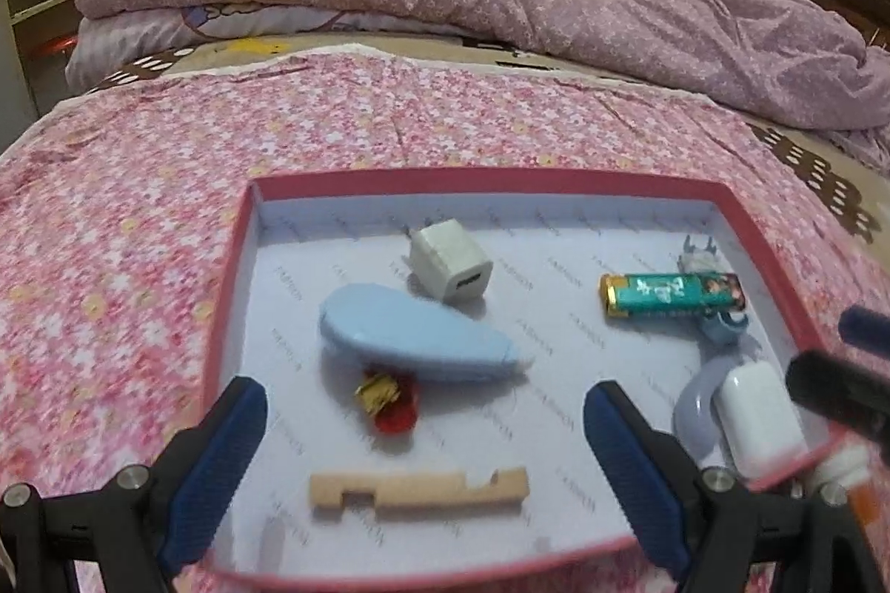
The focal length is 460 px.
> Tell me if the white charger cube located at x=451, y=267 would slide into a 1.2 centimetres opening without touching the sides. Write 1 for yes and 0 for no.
0
